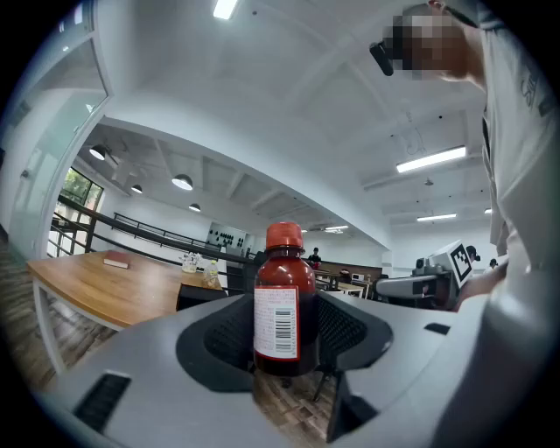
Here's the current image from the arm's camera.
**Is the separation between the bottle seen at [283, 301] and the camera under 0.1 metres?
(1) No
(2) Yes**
2

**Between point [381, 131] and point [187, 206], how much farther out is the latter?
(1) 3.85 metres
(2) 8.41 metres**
1

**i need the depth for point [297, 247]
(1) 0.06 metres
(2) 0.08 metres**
2

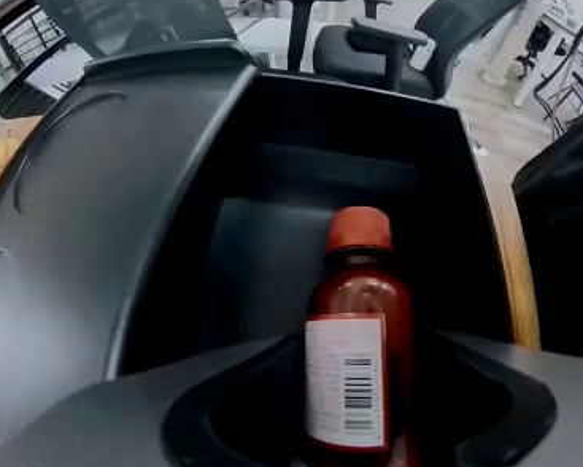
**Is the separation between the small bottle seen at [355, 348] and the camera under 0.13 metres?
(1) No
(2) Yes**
2

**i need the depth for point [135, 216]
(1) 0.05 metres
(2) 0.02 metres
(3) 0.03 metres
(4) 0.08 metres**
4

